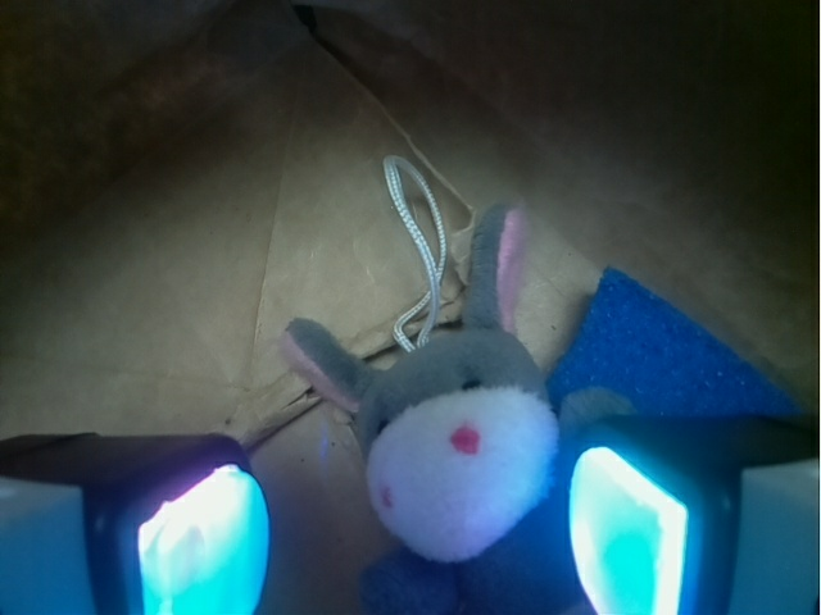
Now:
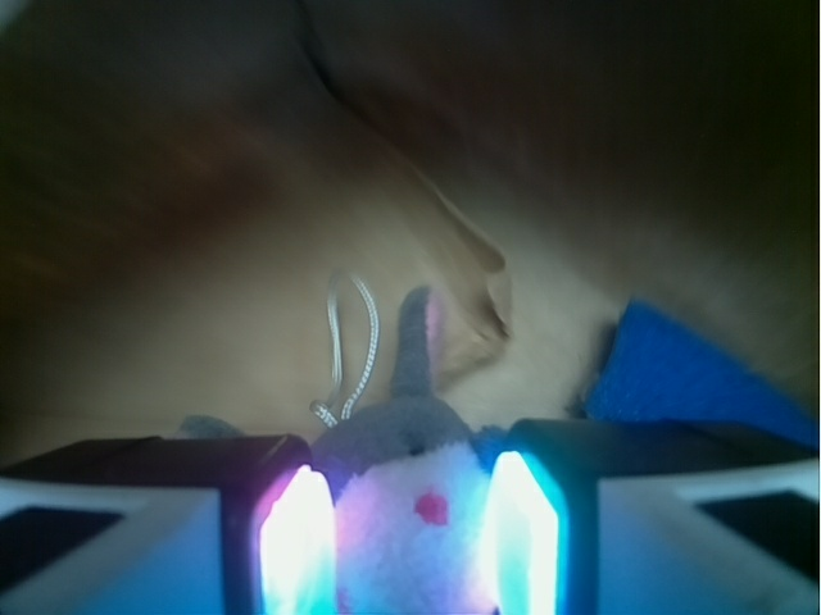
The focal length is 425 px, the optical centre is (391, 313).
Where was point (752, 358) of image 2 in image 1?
[748, 343]
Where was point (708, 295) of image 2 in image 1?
[704, 268]
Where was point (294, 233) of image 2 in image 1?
[259, 181]
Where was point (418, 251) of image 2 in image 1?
[386, 205]
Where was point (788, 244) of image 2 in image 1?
[798, 213]
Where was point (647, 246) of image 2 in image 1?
[638, 209]
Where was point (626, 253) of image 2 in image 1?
[614, 215]
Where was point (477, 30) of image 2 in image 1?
out of view
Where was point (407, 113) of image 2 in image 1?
[384, 51]
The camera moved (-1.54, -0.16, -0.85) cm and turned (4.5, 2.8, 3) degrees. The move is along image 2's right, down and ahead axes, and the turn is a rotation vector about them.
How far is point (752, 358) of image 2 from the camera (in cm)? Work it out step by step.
Match in image 1: (748, 343)
Lens distortion: too large to triangulate
Depth ≈ 9.7 cm
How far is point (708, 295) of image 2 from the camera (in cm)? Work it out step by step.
Match in image 1: (704, 268)
Lens distortion: too large to triangulate
Depth ≈ 10.0 cm
